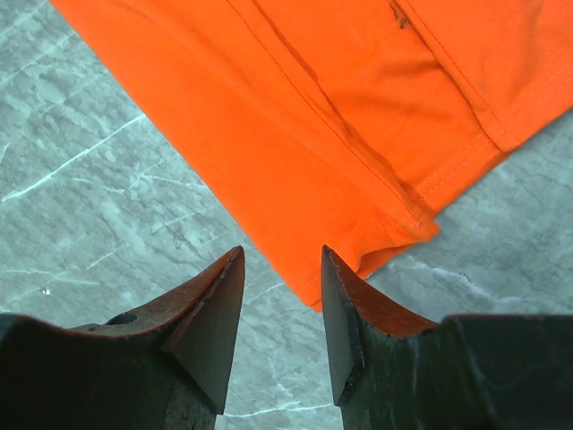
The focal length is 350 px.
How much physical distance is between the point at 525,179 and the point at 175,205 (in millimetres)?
217

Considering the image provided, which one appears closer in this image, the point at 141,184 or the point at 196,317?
the point at 196,317

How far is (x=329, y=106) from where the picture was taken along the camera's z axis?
20.1 centimetres

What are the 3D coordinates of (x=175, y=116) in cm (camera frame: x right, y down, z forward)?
(-7.5, -6.2, 22.3)

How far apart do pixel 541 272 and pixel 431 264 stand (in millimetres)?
59

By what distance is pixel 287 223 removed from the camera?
21.7cm

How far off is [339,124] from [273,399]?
198 millimetres

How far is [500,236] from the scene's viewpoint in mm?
199

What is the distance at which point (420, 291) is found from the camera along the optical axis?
21.6 centimetres

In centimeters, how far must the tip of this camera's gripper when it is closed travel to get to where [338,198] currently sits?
7.3

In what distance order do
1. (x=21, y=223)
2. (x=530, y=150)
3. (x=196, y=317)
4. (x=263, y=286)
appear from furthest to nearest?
(x=21, y=223)
(x=263, y=286)
(x=530, y=150)
(x=196, y=317)

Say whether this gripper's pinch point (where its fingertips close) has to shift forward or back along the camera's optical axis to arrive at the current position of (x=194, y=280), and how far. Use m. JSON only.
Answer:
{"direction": "back", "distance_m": 0.043}

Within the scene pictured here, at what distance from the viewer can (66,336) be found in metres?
0.041

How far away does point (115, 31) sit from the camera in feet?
0.740

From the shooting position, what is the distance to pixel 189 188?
9.54 inches

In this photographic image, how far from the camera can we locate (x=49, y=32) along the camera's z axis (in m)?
0.249

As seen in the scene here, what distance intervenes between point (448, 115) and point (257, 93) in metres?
0.108

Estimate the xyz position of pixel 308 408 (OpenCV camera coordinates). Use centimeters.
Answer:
(1.1, 13.9, 24.9)

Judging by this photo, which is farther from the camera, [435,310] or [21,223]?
[21,223]

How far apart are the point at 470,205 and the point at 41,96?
0.306m

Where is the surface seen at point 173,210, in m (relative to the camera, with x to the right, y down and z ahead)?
(-0.085, -0.002, 0.248)

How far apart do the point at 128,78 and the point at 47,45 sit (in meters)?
0.082

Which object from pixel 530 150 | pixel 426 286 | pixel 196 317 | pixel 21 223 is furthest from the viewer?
pixel 21 223

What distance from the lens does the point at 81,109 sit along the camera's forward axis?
0.253 m

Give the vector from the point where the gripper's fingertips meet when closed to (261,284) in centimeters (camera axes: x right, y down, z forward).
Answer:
(-1.6, 3.0, 9.2)

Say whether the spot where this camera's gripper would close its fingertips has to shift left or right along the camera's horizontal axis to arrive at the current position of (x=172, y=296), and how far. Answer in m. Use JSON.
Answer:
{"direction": "left", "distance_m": 0.027}

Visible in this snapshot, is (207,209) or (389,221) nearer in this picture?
(389,221)
